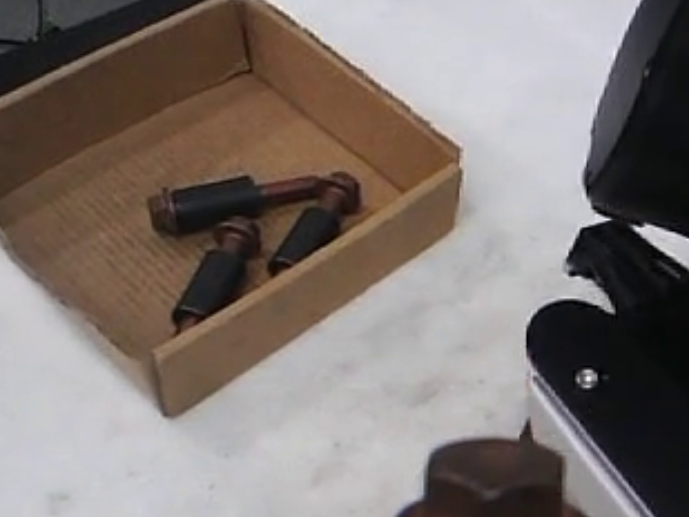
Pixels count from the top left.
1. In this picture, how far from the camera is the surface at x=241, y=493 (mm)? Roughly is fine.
That's 398 mm.
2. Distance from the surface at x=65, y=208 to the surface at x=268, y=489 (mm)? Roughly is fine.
They're about 168 mm apart.
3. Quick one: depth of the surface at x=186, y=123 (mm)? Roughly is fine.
It's 529 mm away.
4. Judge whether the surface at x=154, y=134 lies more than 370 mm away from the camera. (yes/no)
Yes
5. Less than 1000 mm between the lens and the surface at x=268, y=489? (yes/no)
Yes
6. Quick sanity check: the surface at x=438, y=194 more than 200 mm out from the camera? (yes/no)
Yes
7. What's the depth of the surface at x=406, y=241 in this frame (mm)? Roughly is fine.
Maybe 459 mm.
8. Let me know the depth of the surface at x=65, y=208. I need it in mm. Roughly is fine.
Estimated at 495 mm.
